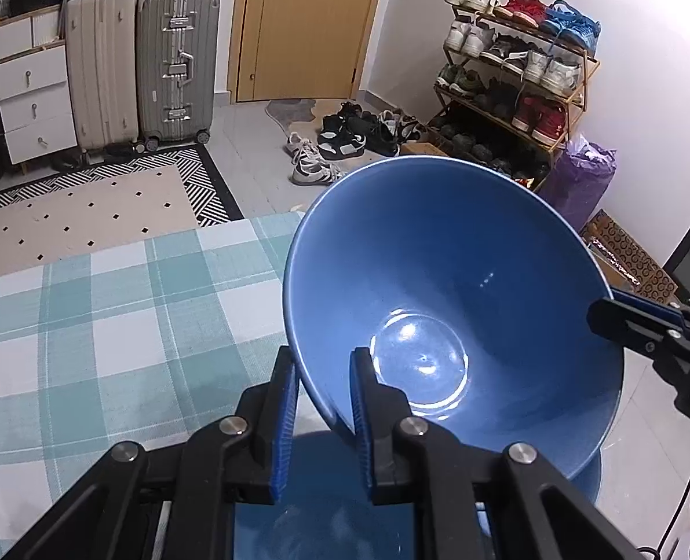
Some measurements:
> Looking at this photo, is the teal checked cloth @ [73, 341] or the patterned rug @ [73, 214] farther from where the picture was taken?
The patterned rug sits farther back.
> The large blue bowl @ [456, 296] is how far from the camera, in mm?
Depth: 231 millimeters.
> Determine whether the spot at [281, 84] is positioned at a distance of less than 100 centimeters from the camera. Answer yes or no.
No
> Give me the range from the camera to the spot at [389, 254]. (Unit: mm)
About 216 millimeters.
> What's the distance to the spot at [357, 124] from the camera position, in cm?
Roughly 209.9 centimeters from the viewpoint.
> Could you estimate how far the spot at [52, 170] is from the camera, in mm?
Estimated at 1407 millimeters.
